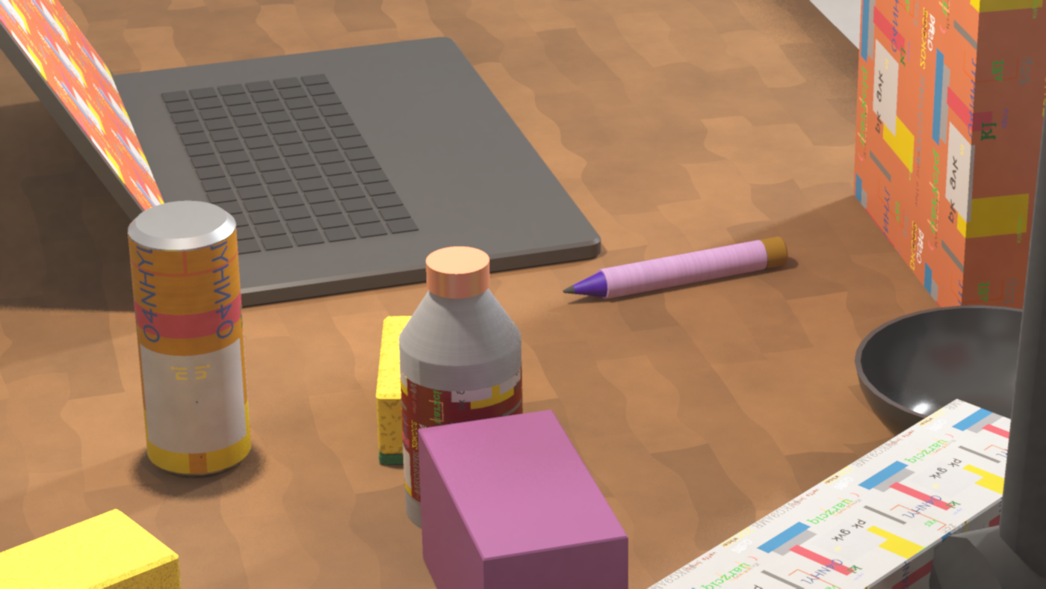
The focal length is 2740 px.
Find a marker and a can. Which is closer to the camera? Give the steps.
Marker: at (683, 269), depth ≈ 156.8 cm
Can: at (190, 338), depth ≈ 134.8 cm
Compare the depths: 134.8 < 156.8
Closer: can
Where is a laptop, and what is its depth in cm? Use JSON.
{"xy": [311, 155], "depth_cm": 172.7}
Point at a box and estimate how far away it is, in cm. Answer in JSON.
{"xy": [515, 509], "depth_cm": 121.5}
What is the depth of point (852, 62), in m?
1.89
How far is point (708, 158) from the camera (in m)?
1.74
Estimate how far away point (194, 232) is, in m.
1.33
